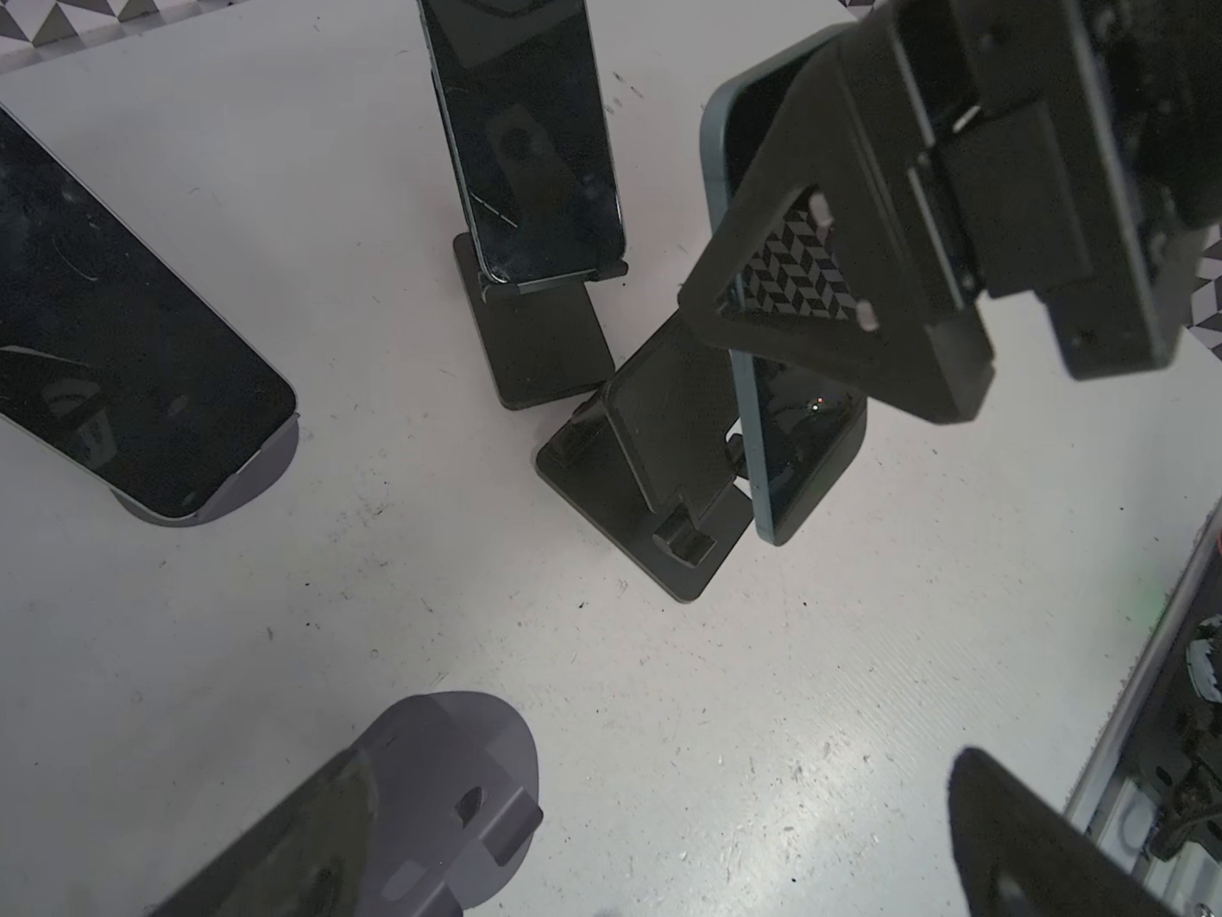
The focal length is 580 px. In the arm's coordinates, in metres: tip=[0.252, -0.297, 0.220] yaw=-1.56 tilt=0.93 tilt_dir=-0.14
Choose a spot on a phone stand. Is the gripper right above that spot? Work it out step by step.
Phone stand: pixel (654, 464)
Going straight down, the gripper lands at: (551, 745)
Error right in the image ≈ 0.032 m
Error up in the image ≈ 0.102 m
Image right, in the arm's axes = (cos(yaw), sin(yaw)) = (cos(-1.56), sin(-1.56)) = (0.011, -1.000)
Image up, in the arm's axes = (-sin(yaw), cos(yaw)) = (1.000, 0.011)
Move = error right * image right + error up * image up = 0.032 * (0.011, -1.000) + 0.102 * (1.000, 0.011) = (0.102, -0.031) m
New position = tip + move = (0.252, -0.297) + (0.102, -0.031) = (0.354, -0.328) m
Length of the move = sqrt(0.102^2 + (-0.031)^2) = 0.107 m
Lined up (within 0.02 m)? 0.107 >= 0.02, so no
